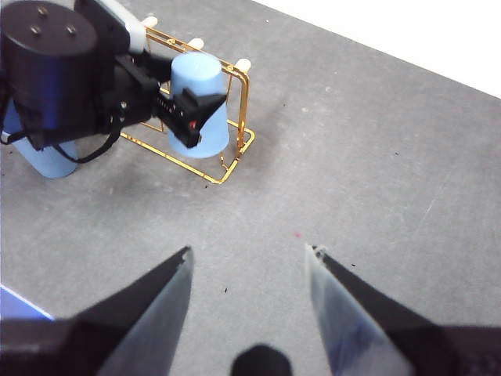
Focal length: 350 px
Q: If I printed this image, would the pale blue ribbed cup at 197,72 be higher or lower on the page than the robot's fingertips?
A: Higher
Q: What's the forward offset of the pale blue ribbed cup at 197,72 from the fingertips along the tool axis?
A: About 24.7 centimetres
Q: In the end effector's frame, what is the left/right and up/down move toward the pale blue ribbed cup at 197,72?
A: 5.7 centimetres left / 5.2 centimetres up
